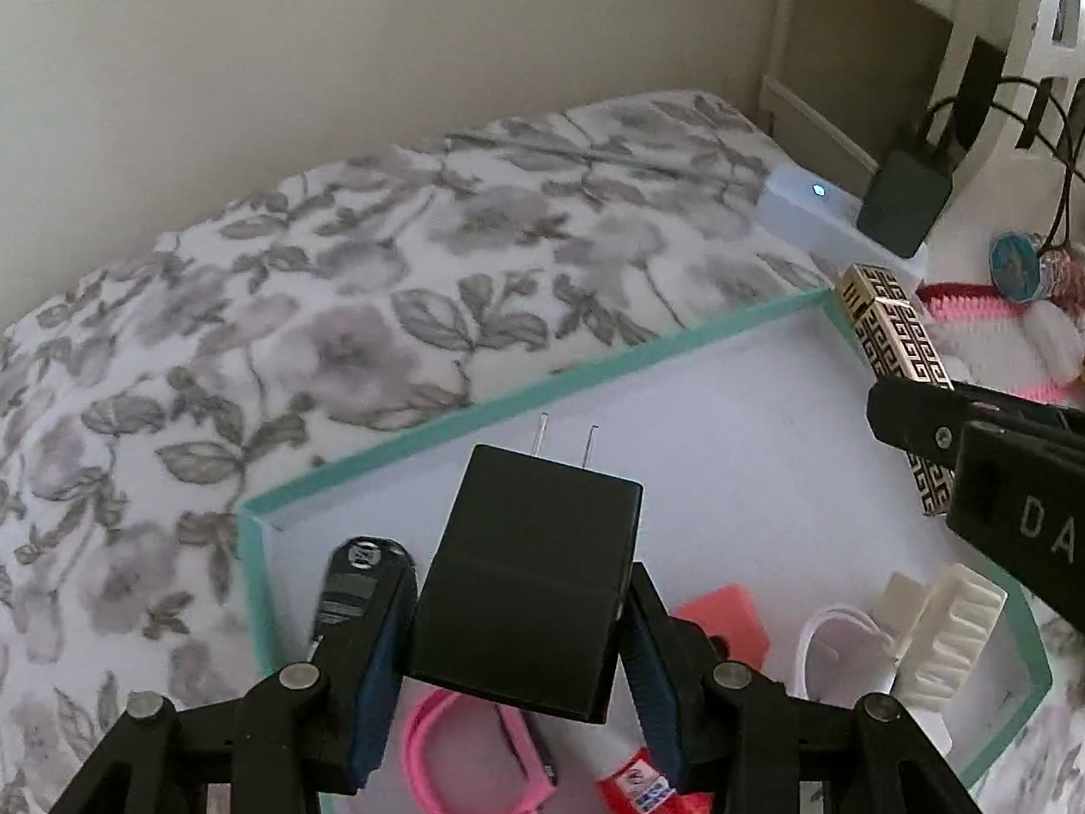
[request] From this photo, how wide is the black plug adapter (inches)?
[reply] 1.5 in
[request] Out of the black plug adapter and the flowered bed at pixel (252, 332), which is closer in?
[reply] The black plug adapter
[request] Which sits in front relative to the camera, the teal-rimmed tray or the red tube?
[reply] The red tube
